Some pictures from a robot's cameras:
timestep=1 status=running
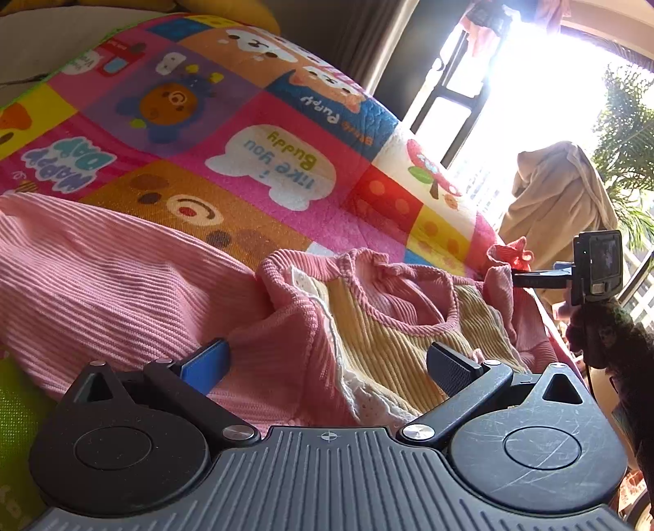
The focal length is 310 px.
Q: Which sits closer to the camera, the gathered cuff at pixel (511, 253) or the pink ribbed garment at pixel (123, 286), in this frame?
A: Should be the pink ribbed garment.
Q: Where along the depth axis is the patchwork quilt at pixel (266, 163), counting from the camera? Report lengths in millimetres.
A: I'd say 356 mm.
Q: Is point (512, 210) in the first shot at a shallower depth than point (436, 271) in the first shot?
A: no
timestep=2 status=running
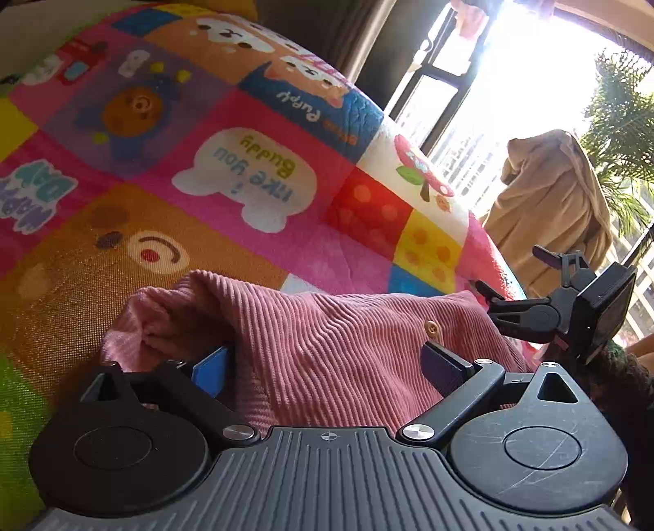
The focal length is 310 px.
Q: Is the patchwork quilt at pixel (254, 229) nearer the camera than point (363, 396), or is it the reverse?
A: point (363, 396)
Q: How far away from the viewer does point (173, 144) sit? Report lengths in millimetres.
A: Its depth is about 303 mm.
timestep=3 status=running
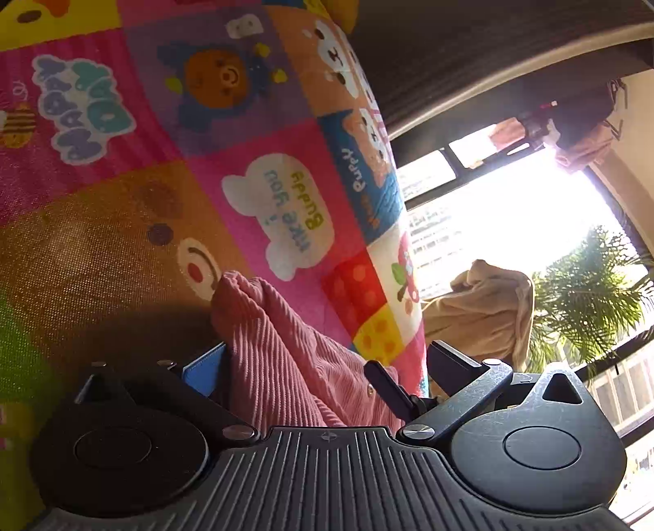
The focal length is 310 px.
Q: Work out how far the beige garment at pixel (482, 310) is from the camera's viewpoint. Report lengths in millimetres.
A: Roughly 933 mm from the viewpoint.
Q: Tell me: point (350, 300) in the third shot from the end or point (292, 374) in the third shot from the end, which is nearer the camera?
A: Point (292, 374) in the third shot from the end is in front.
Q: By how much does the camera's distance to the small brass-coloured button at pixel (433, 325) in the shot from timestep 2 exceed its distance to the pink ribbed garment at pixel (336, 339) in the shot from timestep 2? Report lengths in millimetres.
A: Around 53 mm deeper.
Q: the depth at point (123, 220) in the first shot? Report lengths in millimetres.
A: Approximately 155 mm.
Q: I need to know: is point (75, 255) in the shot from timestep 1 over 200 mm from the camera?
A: no
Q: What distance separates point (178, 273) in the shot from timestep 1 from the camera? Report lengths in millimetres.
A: About 158 mm.
